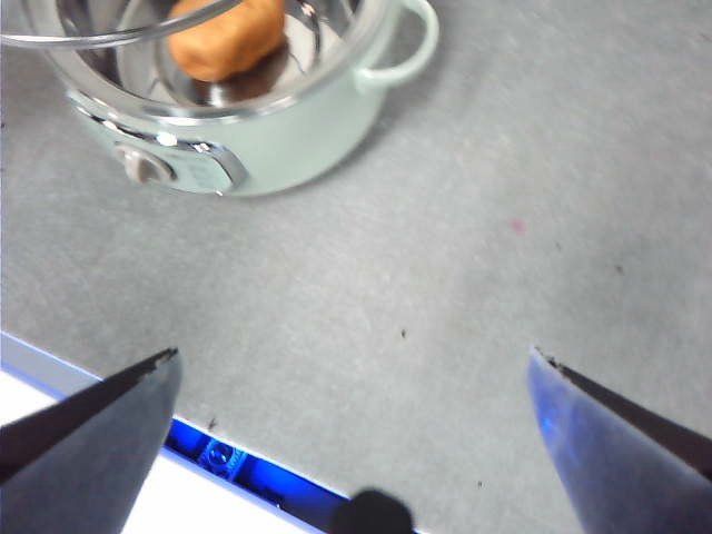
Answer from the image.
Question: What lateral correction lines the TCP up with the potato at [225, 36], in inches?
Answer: left: 3.7

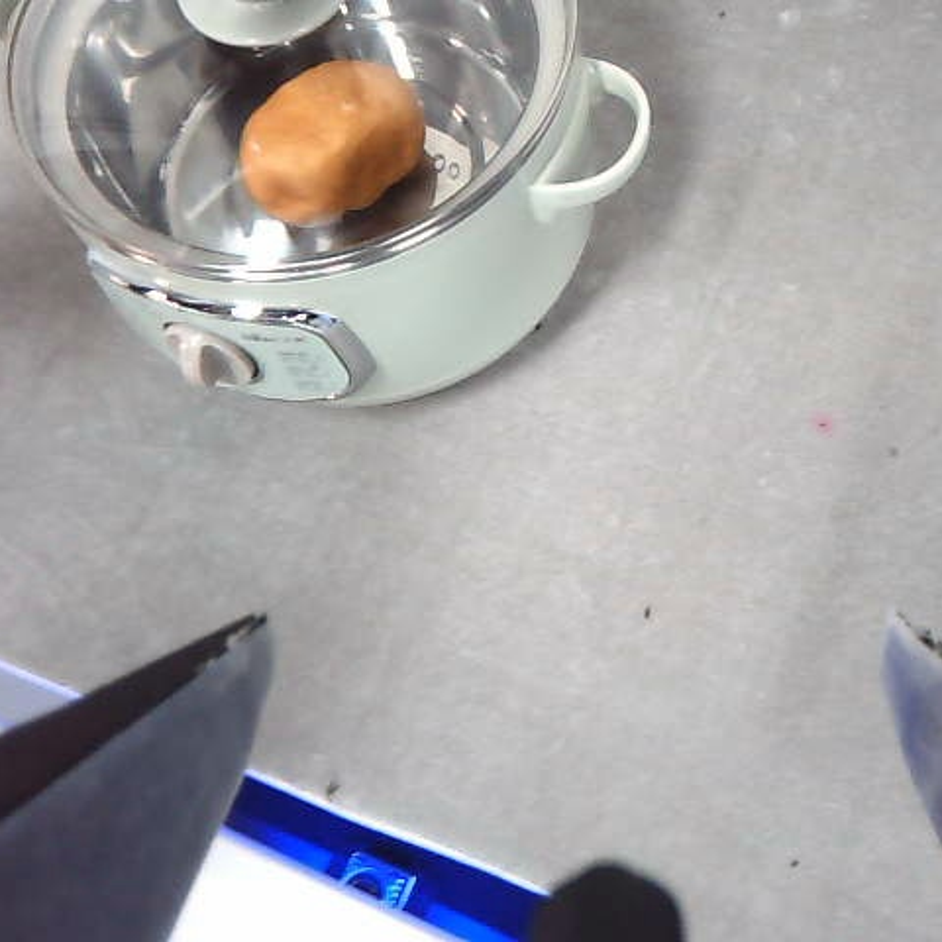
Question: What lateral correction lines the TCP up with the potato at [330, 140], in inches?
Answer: left: 4.6

